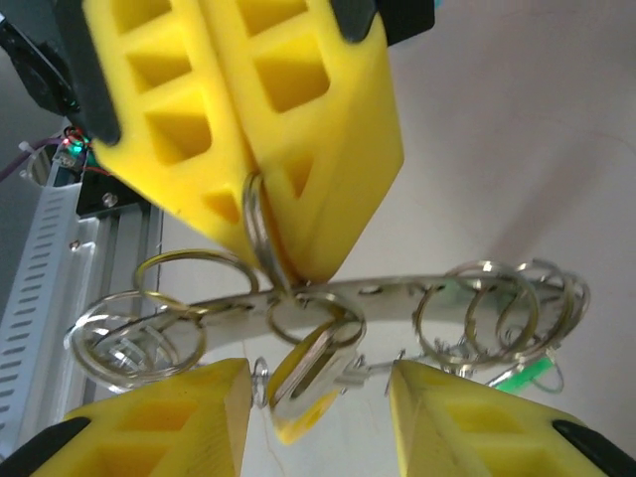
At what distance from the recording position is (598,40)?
412 millimetres

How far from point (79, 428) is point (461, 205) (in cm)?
30.7

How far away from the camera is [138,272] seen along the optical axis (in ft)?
1.047

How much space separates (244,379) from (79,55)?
0.071m

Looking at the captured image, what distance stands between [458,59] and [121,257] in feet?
1.309

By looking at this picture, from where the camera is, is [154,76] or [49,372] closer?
[154,76]

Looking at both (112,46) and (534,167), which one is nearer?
(112,46)

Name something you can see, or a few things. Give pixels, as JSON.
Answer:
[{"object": "green key", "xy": [524, 376]}, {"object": "metal strip", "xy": [397, 288]}, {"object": "yellow key", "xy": [299, 393]}]

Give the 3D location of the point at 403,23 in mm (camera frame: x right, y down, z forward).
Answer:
(25, -62, 111)

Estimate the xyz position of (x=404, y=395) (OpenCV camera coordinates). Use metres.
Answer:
(0.018, 0.032, 0.080)

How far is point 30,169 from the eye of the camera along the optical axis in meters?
0.414

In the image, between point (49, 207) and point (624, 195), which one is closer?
point (624, 195)

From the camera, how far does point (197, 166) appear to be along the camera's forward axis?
0.062 m

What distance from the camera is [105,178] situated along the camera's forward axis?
37.8 cm

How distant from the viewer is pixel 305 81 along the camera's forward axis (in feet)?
0.210

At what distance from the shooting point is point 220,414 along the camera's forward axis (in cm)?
6.8

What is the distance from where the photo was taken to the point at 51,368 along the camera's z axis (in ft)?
0.942

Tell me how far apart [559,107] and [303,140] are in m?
0.399
